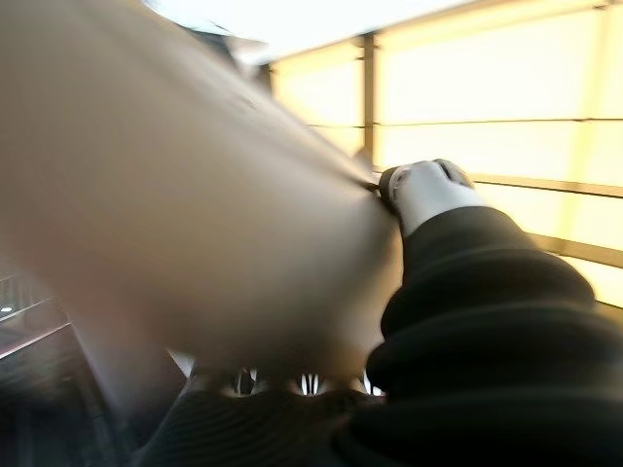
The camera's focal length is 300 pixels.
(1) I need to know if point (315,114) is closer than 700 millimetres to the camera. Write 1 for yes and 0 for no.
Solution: 0
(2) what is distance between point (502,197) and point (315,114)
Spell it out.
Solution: Seven hundred forty-four millimetres
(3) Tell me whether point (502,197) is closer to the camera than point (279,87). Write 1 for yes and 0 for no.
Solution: 1
